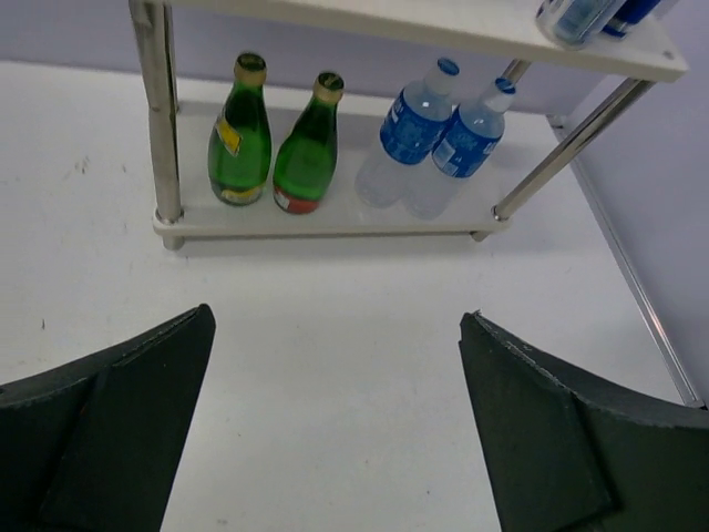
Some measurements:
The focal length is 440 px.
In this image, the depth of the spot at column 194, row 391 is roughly 5 inches.
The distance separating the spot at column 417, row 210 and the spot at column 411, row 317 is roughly 6 inches.
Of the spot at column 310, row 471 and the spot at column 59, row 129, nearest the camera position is the spot at column 310, row 471.
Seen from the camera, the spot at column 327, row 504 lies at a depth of 18 inches.
